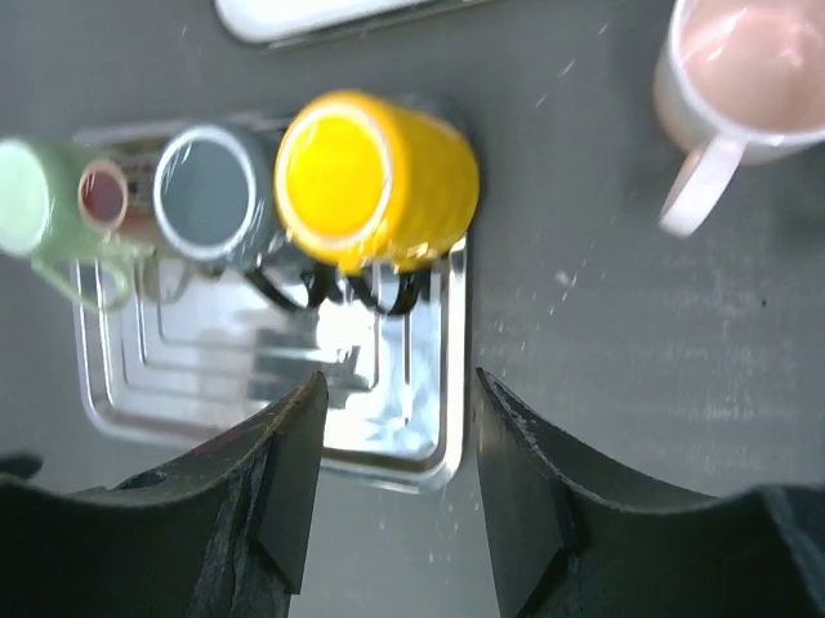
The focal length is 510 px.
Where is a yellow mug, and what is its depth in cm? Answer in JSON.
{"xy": [374, 174], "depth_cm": 23.9}
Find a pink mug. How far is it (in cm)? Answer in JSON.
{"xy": [741, 77], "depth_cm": 26.3}
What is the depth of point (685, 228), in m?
0.219
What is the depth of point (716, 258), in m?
0.279
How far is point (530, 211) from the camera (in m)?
0.309
